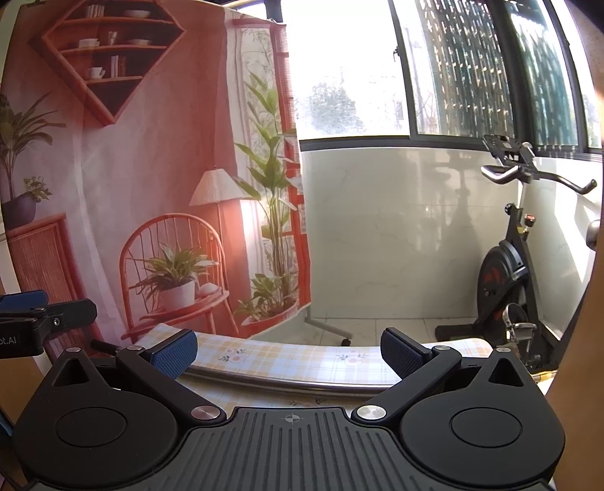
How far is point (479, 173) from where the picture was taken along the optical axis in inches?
47.56

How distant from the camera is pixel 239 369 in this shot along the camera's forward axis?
0.59m

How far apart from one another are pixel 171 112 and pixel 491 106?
1736 mm

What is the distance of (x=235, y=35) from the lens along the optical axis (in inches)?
34.55

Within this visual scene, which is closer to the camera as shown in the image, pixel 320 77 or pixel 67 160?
pixel 67 160

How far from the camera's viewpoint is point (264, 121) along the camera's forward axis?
1088 millimetres

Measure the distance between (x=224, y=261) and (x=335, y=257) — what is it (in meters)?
0.68

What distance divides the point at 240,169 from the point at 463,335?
53.22 inches

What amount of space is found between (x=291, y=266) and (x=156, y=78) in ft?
3.27

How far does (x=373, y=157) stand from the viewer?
4.369 feet

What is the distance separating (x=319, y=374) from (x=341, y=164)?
112.7cm

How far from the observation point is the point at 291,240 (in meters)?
1.31

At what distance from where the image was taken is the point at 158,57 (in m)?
0.69

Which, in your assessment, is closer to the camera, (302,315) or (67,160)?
(67,160)

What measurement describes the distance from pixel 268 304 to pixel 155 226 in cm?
62.5

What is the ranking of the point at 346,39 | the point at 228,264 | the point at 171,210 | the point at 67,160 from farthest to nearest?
the point at 346,39
the point at 228,264
the point at 171,210
the point at 67,160

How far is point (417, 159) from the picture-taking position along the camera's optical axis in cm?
128.1

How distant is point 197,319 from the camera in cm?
100.6

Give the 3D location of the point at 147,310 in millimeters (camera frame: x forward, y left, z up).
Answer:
(865, 479, -155)

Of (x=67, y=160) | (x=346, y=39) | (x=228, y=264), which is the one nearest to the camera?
(x=67, y=160)

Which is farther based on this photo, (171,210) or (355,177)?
(355,177)

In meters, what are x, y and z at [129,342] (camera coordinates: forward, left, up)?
(0.827, 0.541, -0.265)

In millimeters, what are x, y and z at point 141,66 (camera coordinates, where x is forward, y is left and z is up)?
(664, 484, 650)
